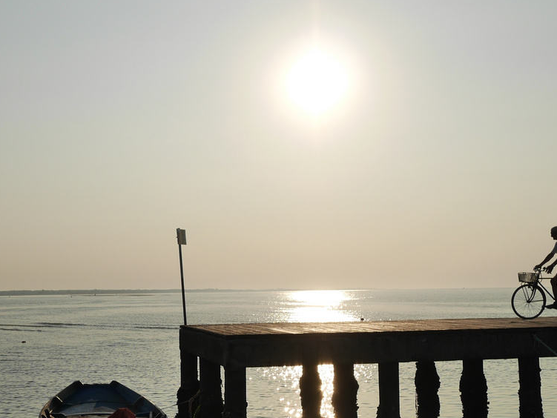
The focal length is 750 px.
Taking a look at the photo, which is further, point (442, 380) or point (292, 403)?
point (442, 380)

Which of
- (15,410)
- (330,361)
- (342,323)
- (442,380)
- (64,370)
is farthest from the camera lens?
(64,370)

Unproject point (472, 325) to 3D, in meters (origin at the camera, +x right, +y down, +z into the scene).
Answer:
(4.86, 2.97, 19.20)

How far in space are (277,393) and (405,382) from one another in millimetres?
6868

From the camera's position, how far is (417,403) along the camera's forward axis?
22.8m

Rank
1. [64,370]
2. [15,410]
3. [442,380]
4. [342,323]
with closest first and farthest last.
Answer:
[342,323], [15,410], [442,380], [64,370]

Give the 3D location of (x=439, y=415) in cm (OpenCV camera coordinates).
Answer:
(506, 656, 2398)

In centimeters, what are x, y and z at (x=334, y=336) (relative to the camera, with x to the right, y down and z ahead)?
(126, 291, 1698)

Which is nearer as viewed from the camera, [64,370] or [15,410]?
[15,410]

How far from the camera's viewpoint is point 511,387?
106 ft

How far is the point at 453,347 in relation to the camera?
57.9 feet

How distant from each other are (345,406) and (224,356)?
23.3ft

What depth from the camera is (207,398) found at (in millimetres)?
19618

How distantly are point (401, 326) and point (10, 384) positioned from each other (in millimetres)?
22977

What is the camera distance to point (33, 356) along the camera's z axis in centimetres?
5134

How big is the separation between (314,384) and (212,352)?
7.07 m

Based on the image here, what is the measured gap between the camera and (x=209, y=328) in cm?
1886

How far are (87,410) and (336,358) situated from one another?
6697mm

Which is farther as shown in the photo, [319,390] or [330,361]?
[319,390]

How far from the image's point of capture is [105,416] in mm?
18105

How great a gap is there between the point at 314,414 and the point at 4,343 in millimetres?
47226

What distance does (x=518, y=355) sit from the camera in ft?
59.5

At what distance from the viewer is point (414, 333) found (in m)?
17.5
